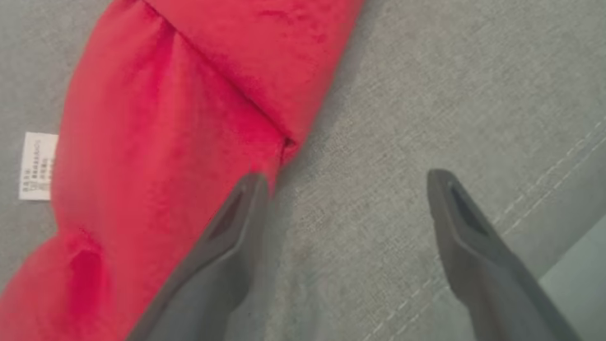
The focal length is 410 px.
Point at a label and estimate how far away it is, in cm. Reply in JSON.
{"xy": [41, 142], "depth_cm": 15.0}
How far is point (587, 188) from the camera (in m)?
0.162
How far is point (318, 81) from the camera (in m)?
0.143
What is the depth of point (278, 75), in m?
0.135
